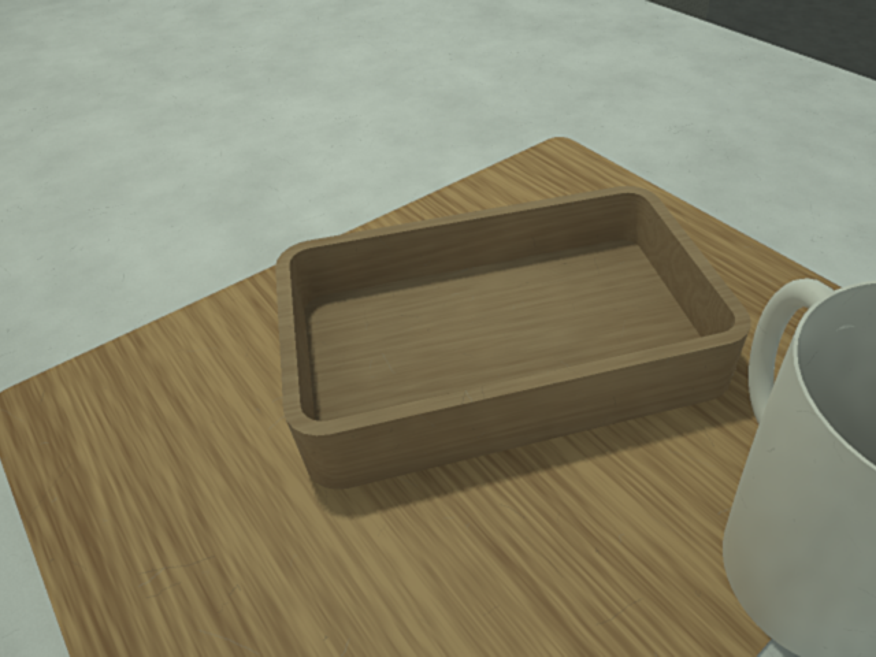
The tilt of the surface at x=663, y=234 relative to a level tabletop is 89 degrees.
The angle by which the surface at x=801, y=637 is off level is 86 degrees.
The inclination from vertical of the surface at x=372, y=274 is 0 degrees.
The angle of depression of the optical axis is 45 degrees.
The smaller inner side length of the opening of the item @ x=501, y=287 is 113 millimetres.
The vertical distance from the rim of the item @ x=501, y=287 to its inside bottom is 33 millimetres.
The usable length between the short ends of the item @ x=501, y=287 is 192 millimetres.
